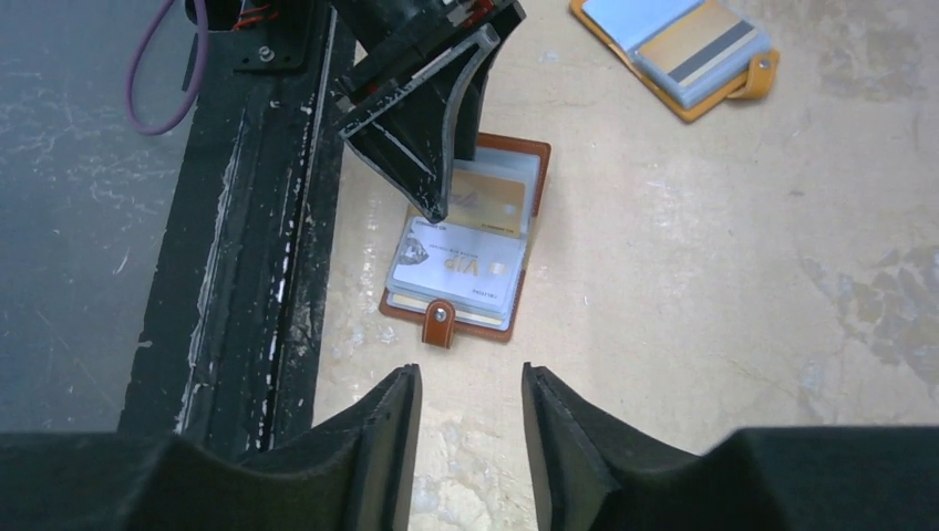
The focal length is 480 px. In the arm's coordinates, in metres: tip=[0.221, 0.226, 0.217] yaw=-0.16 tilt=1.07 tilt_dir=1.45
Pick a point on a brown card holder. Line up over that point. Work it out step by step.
Brown card holder: pixel (439, 320)
Where the gripper would land: (496, 416)
Error right in the image ≈ -0.039 m
Error up in the image ≈ 0.066 m
Image right, in the arm's axes = (cos(yaw), sin(yaw)) = (cos(-0.16), sin(-0.16)) = (0.987, -0.159)
Image up, in the arm's axes = (-sin(yaw), cos(yaw)) = (0.159, 0.987)
Move = error right * image right + error up * image up = -0.039 * (0.987, -0.159) + 0.066 * (0.159, 0.987) = (-0.028, 0.071) m
New position = tip + move = (0.221, 0.226) + (-0.028, 0.071) = (0.193, 0.297) m
Distance to move = sqrt((-0.028)^2 + 0.071^2) = 0.076 m
Already lined up (within 0.02 m)? 0.076 >= 0.02, so no
